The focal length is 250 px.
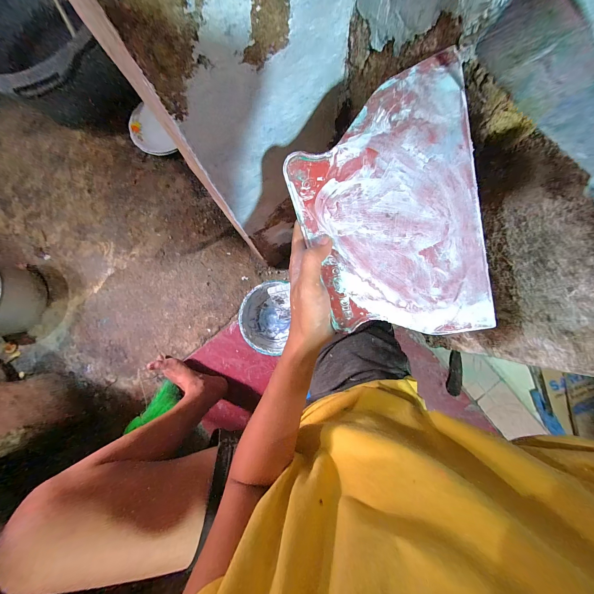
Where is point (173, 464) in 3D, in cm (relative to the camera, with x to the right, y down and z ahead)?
(-21.3, 28.8, 43.1)

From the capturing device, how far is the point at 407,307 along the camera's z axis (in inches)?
9.44

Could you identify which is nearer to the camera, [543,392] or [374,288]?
[374,288]

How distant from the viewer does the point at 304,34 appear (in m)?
0.194

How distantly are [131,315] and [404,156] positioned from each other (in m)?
0.842

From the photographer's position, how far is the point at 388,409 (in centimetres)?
37.4

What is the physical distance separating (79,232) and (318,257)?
3.231 feet

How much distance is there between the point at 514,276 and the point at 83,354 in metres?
1.044

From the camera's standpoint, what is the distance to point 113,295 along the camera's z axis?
79.1cm

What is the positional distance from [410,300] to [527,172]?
16.2cm

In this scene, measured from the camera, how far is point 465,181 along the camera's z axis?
0.194 meters

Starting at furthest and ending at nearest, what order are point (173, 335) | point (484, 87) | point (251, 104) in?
point (173, 335) → point (251, 104) → point (484, 87)

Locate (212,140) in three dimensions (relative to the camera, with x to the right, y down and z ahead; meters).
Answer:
(-0.076, -0.141, 0.225)

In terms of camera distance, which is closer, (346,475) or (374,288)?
(374,288)

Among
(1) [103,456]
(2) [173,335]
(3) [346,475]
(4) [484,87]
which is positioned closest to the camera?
(4) [484,87]

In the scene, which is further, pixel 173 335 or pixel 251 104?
pixel 173 335

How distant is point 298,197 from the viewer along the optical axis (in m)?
0.235

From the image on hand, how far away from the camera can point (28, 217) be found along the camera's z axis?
876mm

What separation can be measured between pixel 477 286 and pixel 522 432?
774mm

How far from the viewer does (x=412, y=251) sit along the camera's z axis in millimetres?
222

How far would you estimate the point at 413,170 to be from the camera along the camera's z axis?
0.200m

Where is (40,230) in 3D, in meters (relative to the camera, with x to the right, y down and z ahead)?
(-0.875, -0.227, 0.854)

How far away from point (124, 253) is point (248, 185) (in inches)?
27.82
